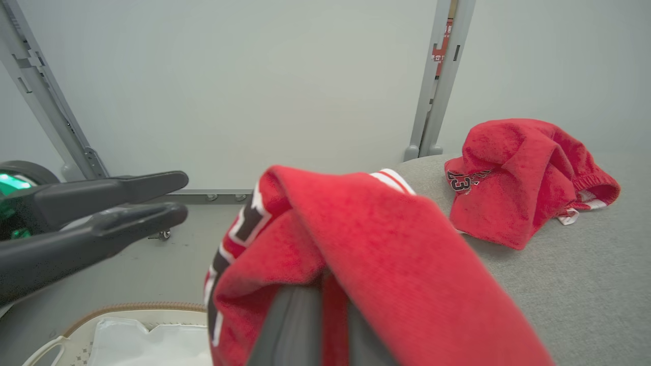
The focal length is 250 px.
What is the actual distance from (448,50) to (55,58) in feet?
3.167

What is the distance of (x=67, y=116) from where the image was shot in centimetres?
64.6

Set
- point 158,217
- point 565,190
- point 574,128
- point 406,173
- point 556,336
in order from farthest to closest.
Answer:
point 574,128 → point 406,173 → point 565,190 → point 556,336 → point 158,217

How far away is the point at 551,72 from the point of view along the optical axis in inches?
23.43

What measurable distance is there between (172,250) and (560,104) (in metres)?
1.143

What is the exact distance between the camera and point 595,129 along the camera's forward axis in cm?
67.5

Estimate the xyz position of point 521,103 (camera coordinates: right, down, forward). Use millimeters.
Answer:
(522, -209, 645)

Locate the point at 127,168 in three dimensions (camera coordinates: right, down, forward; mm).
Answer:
(-614, -45, 763)

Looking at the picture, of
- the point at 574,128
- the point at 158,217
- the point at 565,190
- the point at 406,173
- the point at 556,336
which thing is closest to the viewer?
the point at 158,217

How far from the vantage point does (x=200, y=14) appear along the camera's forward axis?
1.759 ft

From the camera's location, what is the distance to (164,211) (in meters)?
0.110

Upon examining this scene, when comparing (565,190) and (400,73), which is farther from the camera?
(400,73)

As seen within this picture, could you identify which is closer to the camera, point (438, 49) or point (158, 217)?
point (158, 217)

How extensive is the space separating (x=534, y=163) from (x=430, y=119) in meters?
0.485

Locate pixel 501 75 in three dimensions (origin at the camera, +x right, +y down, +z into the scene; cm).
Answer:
(44.1, -26.7, 60.6)

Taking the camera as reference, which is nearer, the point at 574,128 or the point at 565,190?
the point at 565,190

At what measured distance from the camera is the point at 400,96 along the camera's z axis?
0.646m

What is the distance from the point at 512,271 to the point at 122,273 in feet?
2.759

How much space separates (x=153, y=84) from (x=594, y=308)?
0.868 metres

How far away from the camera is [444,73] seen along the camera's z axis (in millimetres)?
614

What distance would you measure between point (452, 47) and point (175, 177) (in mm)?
661

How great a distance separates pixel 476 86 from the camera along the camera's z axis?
0.624 m

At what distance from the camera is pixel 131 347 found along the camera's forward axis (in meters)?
0.426
